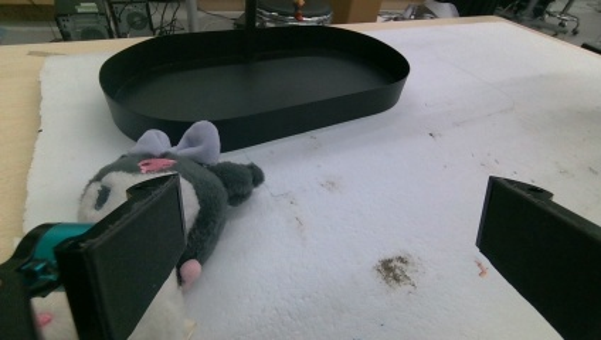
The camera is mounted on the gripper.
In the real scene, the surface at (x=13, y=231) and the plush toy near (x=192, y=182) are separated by 0.132 m, point to point.
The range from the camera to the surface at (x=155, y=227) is 0.073 m.
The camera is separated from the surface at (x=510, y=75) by 0.423 m.
